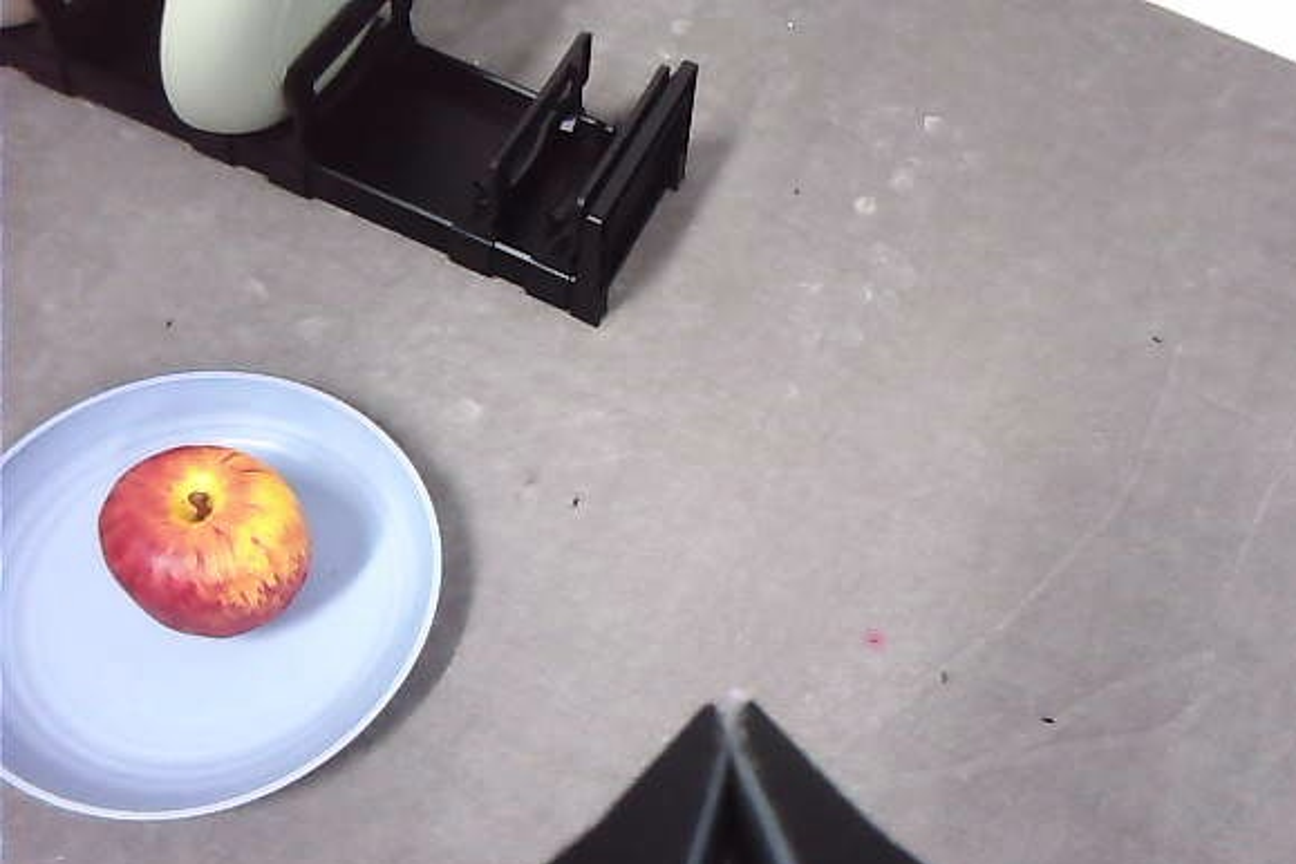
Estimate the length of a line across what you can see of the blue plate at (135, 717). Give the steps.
Actual span ≈ 19.8 cm
Edge pixels: (221, 372), (221, 811)
Apparent span = 811 - 372 = 439 px
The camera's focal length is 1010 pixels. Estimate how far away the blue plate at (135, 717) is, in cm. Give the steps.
Distance from the camera = focal length × actual span / apparent span = 1010 × 19.8 / 439 = 45.6 cm
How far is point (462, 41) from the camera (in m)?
0.600
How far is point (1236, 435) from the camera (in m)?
0.571
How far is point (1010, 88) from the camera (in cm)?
65.8
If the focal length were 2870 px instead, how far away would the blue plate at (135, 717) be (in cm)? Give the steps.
Distance from the camera = focal length × actual span / apparent span = 2870 × 19.8 / 439 = 129.4 cm
